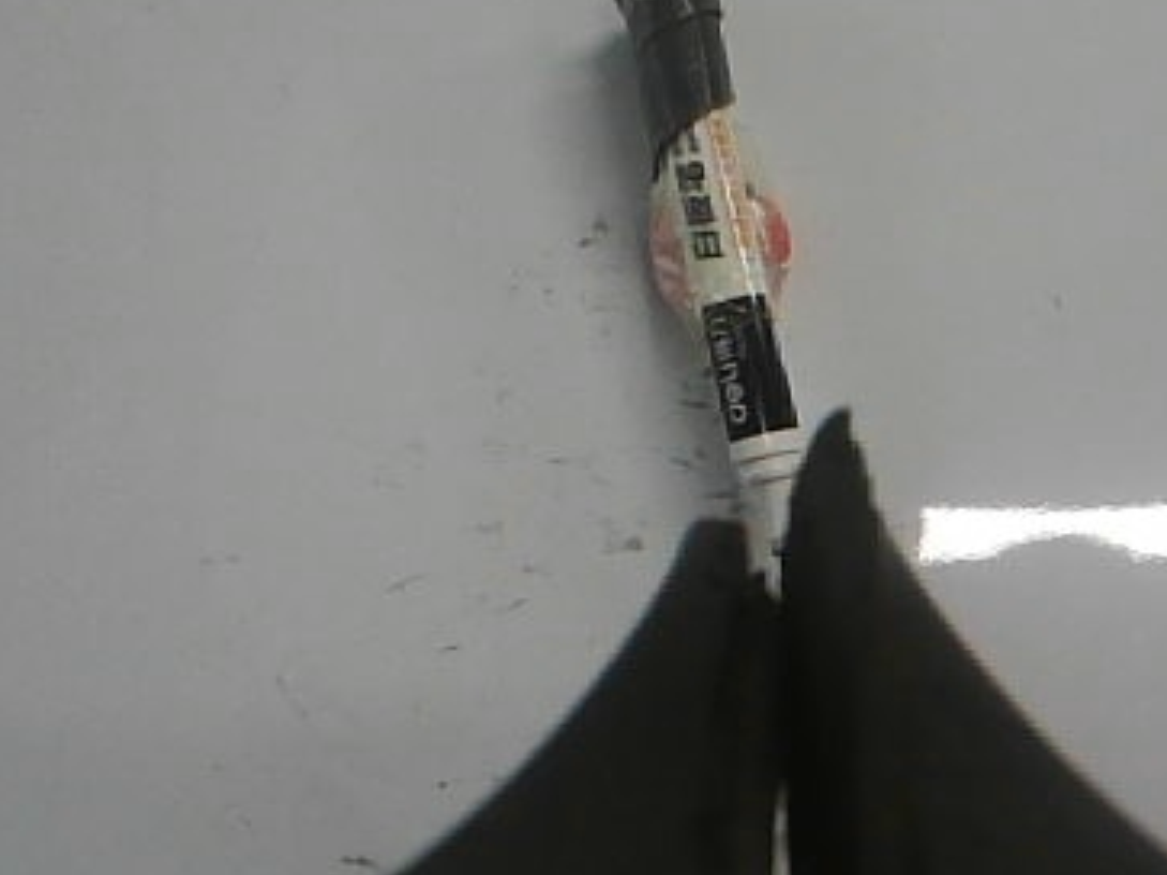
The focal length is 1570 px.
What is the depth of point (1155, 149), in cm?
34.6
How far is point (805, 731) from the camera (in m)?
0.10
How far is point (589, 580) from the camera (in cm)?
32.9
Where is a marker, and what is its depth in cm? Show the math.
Location: (715, 226)
Endpoints: (654, 268), (789, 241)
Size in the image = sqrt((789 - 654)^2 + (268 - 241)^2) = 138 px
True size ≈ 2.9 cm
Depth = focal length * true size / size in the image = 1570 * 2.9 / 138 = 33.0 cm
